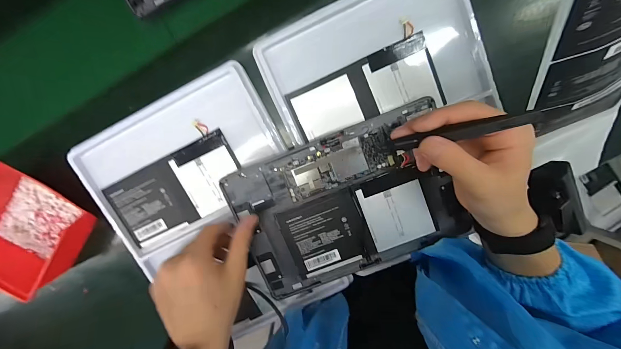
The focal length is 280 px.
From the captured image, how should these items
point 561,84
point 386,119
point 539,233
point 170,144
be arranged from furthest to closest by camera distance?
1. point 170,144
2. point 386,119
3. point 539,233
4. point 561,84

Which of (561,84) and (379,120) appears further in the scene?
(379,120)

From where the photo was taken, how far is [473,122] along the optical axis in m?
0.209

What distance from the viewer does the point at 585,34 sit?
0.152 meters

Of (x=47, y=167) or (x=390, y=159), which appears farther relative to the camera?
(x=47, y=167)

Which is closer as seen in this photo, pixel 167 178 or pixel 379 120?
pixel 379 120

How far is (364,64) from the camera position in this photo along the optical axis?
327 millimetres

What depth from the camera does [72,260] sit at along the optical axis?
381mm

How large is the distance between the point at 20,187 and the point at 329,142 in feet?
1.355

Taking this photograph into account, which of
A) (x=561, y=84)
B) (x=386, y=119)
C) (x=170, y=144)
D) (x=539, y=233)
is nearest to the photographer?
(x=561, y=84)

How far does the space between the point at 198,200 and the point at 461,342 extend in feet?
1.016

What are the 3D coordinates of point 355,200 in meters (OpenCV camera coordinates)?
(0.052, 0.030, 0.325)

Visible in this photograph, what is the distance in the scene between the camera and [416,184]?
1.058 feet

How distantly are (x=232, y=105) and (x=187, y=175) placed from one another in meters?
0.105

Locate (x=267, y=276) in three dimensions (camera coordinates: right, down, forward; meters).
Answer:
(-0.053, 0.126, 0.342)

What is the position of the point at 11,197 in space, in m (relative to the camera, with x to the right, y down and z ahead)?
(-0.401, 0.031, 0.375)

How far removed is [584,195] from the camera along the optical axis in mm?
796

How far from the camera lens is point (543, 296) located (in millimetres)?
274

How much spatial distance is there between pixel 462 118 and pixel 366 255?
0.656ft

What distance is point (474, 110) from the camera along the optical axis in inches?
8.06

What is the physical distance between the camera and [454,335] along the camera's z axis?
0.208m

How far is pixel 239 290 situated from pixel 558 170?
0.329m

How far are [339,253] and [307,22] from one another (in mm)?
273
